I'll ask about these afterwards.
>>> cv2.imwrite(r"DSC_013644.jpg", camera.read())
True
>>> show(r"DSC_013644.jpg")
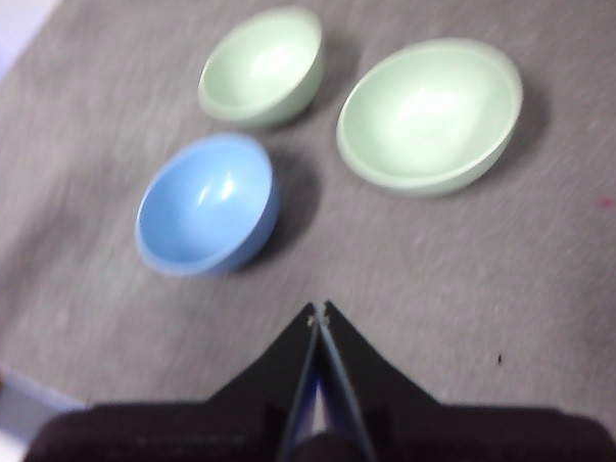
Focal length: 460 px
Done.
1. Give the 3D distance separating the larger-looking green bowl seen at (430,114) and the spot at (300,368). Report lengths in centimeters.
35.4
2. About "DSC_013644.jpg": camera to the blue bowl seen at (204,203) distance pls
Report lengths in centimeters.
46.5
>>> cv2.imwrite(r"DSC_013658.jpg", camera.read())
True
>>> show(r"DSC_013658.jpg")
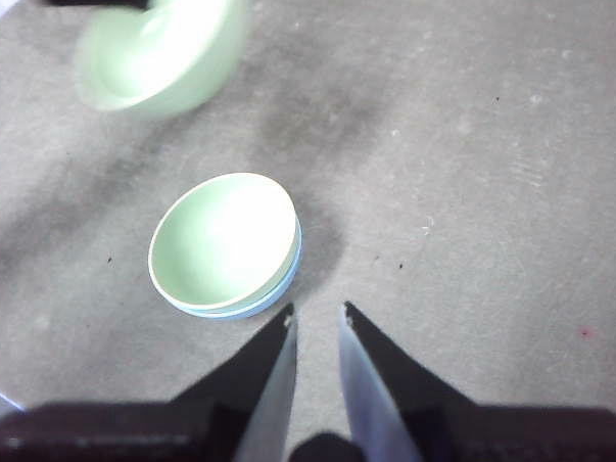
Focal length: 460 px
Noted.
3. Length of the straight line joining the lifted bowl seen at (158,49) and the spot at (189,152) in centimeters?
14.6
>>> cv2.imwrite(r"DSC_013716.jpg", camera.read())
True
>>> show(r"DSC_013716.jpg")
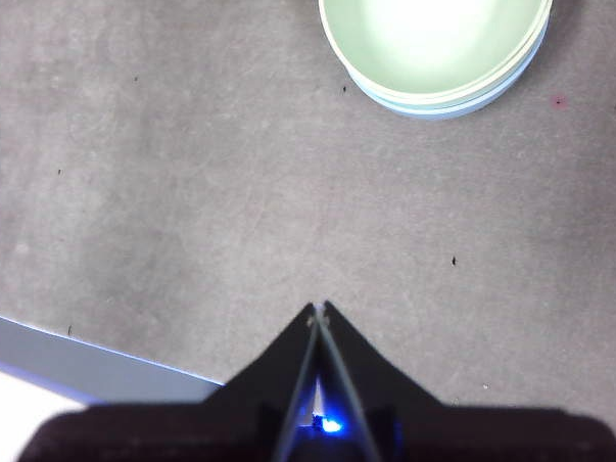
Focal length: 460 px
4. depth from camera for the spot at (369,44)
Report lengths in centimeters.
33.7
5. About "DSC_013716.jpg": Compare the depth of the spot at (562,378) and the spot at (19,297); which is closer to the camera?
spot at (562,378)
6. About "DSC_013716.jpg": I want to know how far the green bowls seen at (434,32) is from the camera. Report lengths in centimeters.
34.9
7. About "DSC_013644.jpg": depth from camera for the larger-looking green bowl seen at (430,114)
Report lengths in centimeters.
40.3
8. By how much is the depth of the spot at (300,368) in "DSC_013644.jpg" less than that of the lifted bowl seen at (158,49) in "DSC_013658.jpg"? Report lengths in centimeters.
33.4
